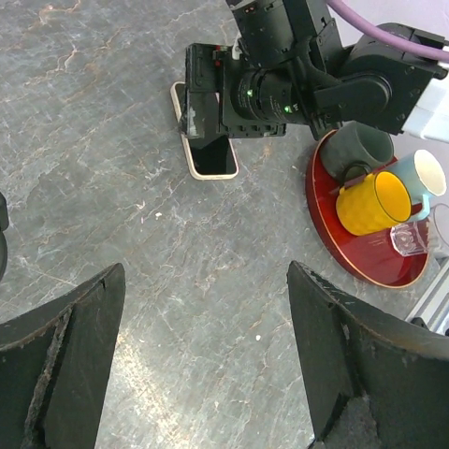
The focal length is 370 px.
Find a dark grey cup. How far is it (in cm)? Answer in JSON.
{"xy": [354, 150], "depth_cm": 57.8}
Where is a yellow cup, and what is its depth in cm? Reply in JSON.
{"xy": [370, 203], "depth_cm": 55.7}
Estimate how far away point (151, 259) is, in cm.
43.6
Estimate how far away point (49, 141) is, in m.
0.418
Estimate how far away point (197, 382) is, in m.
0.418
